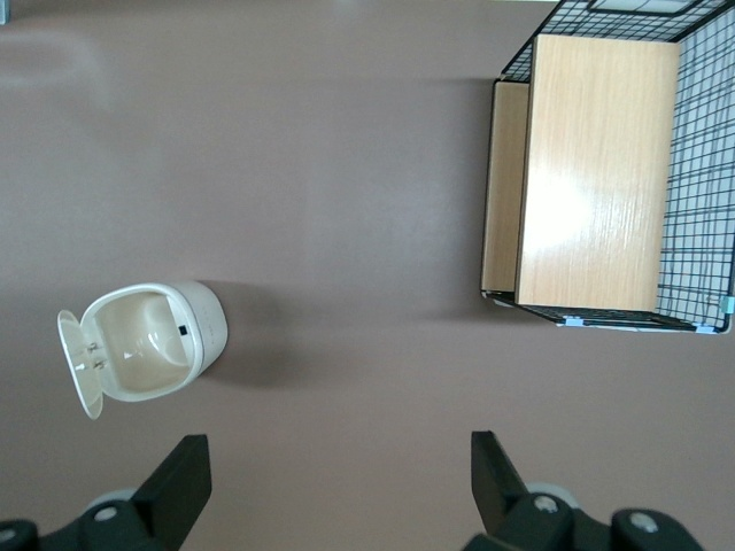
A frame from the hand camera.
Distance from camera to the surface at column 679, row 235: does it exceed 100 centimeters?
no
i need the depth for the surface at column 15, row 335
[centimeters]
It's about 62.0 centimeters away.
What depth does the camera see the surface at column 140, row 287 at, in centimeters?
I'd say 49.6 centimeters.
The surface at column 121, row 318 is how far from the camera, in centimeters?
About 53.5 centimeters.
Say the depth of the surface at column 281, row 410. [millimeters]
About 638 millimeters.
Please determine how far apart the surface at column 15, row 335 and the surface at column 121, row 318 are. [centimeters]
Roughly 21.9 centimeters.
